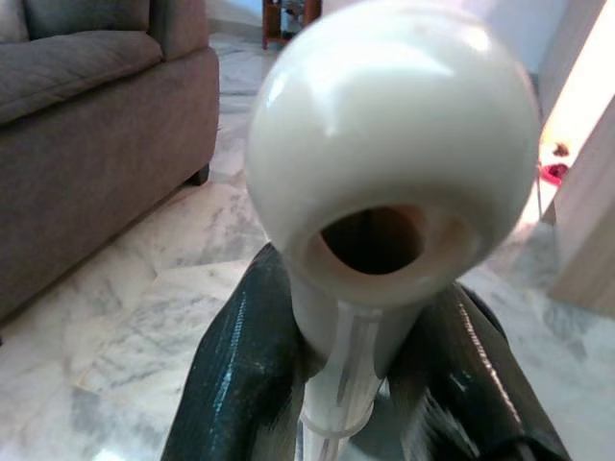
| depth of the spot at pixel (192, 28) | 100 centimeters |
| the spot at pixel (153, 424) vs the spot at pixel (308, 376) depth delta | 68 centimeters |
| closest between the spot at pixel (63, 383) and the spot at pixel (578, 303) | the spot at pixel (63, 383) |
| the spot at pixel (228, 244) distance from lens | 113 centimeters |
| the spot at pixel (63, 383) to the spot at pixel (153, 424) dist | 22 centimeters |
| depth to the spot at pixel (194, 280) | 102 centimeters |
